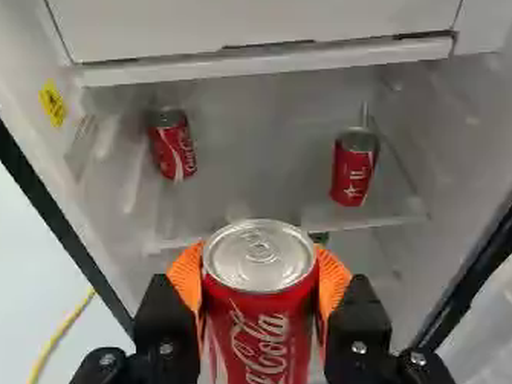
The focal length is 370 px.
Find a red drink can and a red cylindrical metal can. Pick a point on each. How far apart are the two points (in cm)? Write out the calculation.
Red drink can: pixel (356, 146), depth ≈ 47.0 cm
Red cylindrical metal can: pixel (173, 149), depth ≈ 53.2 cm
Difference across the image ≈ 25.1 cm
Depth difference = 53.2 - 47.0 = 6.2 cm
Straight-line distance = √(difference across the image² + depth difference²) = √(25.1² + 6.2²) = 25.9 cm
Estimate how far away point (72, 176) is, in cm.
31.6
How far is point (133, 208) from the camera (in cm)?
44.7
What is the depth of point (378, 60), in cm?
34.0
